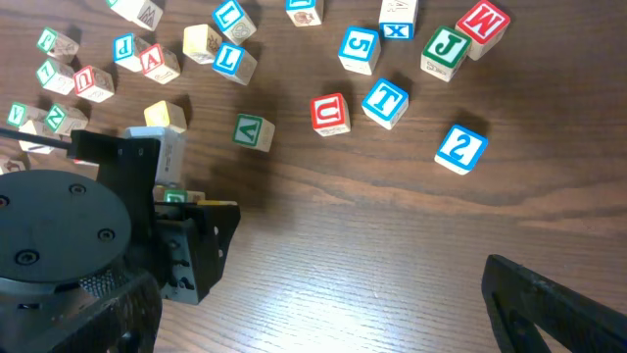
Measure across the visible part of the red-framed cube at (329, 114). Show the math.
True size ≈ 3.3 cm
Edge pixels: (312, 118), (347, 111)
Size in pixels = √((347 − 312)² + (118 − 111)²) = 36 px
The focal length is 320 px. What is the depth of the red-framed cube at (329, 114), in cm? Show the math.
Depth = focal length × true size ÷ size in pixels = 320 × 3.3 ÷ 36 = 29.3 cm
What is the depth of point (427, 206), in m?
0.28
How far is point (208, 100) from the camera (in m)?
0.37
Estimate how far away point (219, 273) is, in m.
0.26
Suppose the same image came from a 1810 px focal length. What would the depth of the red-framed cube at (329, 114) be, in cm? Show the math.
Depth = focal length × true size ÷ size in pixels = 1810 × 3.3 ÷ 36 = 165.9 cm
